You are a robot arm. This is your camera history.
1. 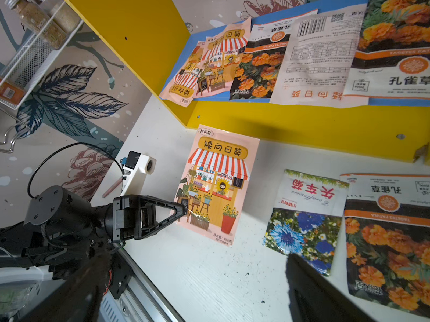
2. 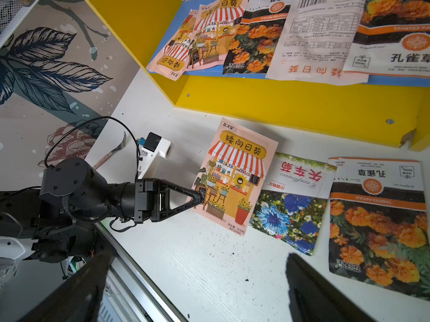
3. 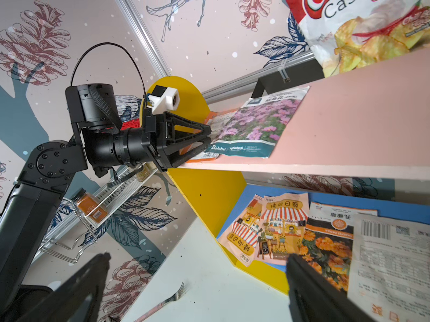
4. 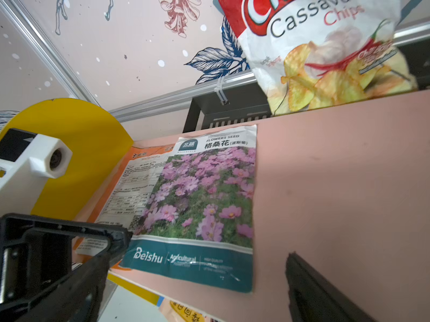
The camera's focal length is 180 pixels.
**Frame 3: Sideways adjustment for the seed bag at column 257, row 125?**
Right: 9.5 centimeters

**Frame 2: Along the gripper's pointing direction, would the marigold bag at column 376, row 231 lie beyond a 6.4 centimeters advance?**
Yes

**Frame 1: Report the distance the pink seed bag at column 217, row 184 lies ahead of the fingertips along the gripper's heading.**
~19.3 centimeters

